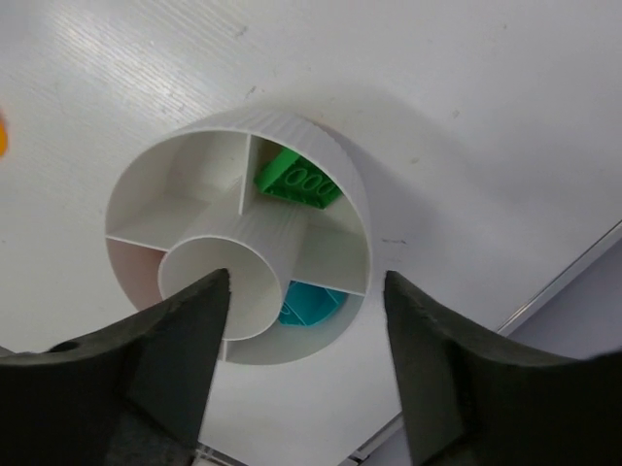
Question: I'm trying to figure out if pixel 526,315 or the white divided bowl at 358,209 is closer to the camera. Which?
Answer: The white divided bowl at 358,209.

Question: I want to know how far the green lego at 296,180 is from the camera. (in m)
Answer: Approx. 0.211 meters.

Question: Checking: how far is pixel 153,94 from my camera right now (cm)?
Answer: Approx. 26.5 centimeters.

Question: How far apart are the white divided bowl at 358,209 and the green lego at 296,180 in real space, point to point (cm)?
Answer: Approx. 4.2 centimeters.

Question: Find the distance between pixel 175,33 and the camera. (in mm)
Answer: Approx. 245 millimeters.

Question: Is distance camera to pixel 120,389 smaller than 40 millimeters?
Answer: No.

